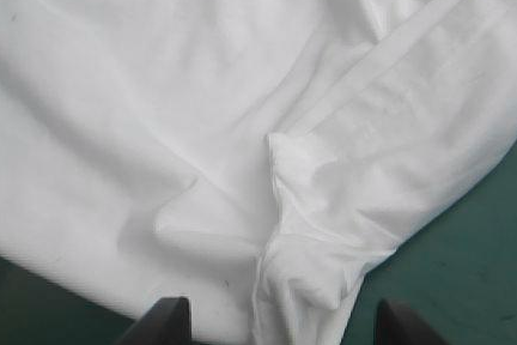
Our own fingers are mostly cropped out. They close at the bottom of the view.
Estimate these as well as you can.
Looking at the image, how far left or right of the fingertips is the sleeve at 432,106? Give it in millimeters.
Right: 82 millimeters.
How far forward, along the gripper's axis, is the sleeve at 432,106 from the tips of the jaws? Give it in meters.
~0.210 meters.
